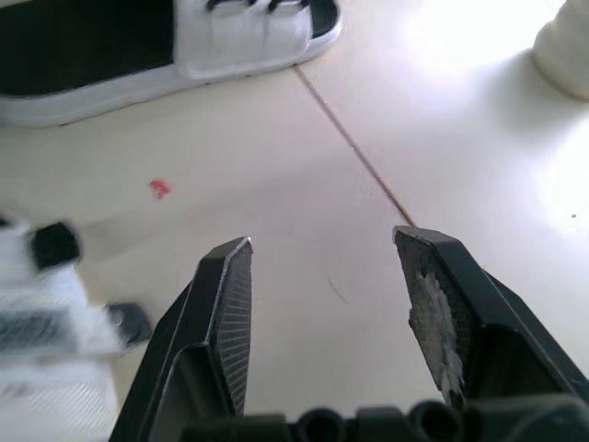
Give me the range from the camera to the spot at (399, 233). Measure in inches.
~3.9 in
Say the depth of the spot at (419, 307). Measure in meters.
~0.084 m
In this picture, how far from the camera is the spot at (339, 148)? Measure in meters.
~0.244 m
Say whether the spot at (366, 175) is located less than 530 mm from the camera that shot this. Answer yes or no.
Yes
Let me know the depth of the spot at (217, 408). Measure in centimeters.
~6.8 cm
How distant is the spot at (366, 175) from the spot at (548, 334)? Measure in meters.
~0.184 m
